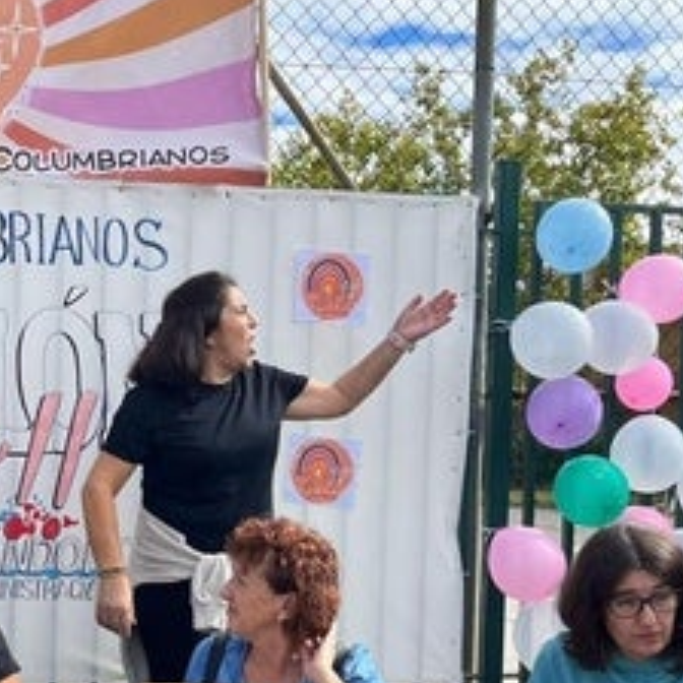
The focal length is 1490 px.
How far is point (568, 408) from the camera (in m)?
4.395
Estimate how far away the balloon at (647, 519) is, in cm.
427.7
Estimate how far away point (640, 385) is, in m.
4.516
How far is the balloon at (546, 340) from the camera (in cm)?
428.9
